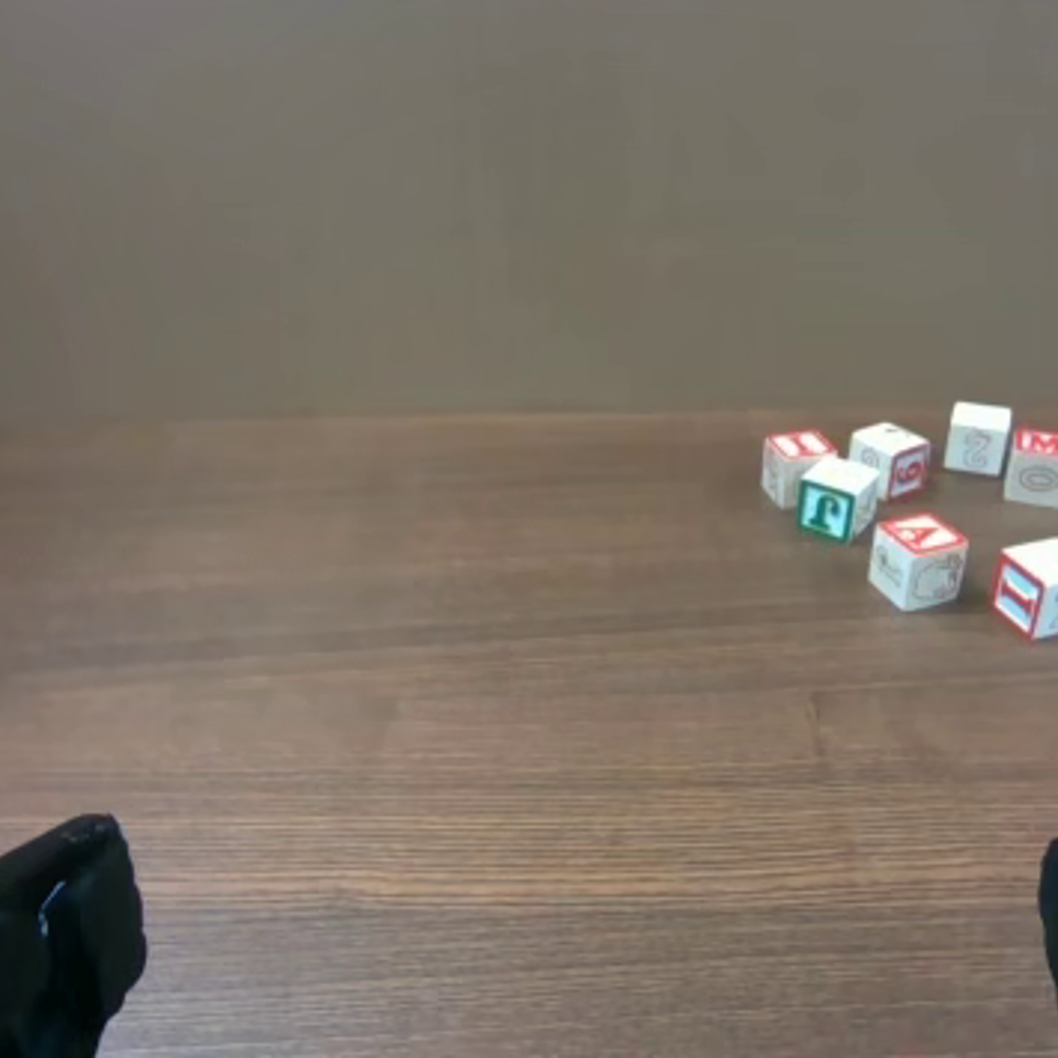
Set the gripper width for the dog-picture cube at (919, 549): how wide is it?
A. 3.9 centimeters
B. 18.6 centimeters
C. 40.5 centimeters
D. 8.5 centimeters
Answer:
A
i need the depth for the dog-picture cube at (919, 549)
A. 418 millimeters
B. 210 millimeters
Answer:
A
